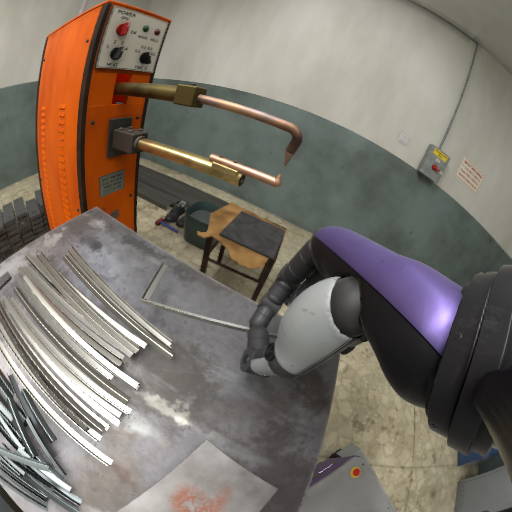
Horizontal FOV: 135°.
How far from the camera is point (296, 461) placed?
0.609ft

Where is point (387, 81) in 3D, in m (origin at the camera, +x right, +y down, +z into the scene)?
(1.170, -1.552, 1.243)

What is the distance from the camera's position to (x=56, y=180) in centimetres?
55.5

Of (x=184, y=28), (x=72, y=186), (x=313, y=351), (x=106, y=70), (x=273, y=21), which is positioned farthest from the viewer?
(x=184, y=28)

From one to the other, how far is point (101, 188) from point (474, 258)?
3.220 metres

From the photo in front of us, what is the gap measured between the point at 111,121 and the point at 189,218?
3.181ft

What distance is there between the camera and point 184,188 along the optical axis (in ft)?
6.864

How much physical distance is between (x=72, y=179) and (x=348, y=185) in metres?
2.091

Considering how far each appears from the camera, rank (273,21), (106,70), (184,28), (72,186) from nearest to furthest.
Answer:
1. (106,70)
2. (72,186)
3. (273,21)
4. (184,28)

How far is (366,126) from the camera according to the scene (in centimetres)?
155.5

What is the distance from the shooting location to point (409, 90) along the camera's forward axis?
47.16 inches

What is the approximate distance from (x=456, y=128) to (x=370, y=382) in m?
2.291

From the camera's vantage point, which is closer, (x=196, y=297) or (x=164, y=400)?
(x=164, y=400)

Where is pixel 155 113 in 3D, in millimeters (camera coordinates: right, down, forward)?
(-1288, -1826, 2172)

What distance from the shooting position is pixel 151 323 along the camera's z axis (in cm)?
28.2

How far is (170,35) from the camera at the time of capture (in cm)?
152.8

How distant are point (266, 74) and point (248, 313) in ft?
7.319

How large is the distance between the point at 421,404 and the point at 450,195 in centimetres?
242.6

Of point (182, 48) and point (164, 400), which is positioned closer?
point (164, 400)

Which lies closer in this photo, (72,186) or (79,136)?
(79,136)

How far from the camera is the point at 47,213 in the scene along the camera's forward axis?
0.730 m

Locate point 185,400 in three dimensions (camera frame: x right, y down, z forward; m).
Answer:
(-0.087, 0.177, 0.217)

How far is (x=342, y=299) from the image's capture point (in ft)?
0.384
